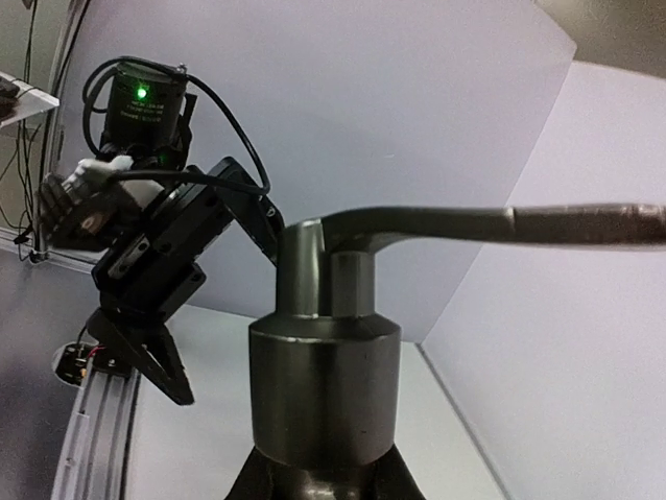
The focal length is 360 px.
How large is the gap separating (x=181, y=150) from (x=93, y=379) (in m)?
0.428

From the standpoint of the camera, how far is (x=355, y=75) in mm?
649

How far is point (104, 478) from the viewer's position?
0.342 m

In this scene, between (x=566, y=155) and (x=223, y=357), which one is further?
(x=566, y=155)

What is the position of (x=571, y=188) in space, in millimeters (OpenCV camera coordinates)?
(556, -143, 705)

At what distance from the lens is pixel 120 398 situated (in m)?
0.467

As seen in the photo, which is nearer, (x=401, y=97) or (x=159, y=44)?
(x=159, y=44)

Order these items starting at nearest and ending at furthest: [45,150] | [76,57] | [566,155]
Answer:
[76,57]
[45,150]
[566,155]

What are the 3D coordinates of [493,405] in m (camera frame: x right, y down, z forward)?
(0.391, 0.377, 0.761)

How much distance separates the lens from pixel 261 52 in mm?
586

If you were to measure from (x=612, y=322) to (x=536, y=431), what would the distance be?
0.285 metres

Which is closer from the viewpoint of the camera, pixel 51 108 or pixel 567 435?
pixel 51 108

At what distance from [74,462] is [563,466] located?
2.798ft

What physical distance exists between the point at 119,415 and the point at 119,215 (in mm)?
435

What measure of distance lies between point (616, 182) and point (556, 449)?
57.3 cm

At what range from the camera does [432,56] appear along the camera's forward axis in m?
0.661

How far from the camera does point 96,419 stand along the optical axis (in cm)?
41.2

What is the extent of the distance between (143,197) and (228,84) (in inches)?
19.72

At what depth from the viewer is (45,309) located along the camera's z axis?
0.524 m

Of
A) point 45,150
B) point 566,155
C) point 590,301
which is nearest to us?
point 45,150

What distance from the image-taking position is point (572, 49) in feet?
2.316

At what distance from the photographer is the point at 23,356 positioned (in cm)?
41.9

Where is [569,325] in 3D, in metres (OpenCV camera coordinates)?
(0.503, 0.159, 0.641)
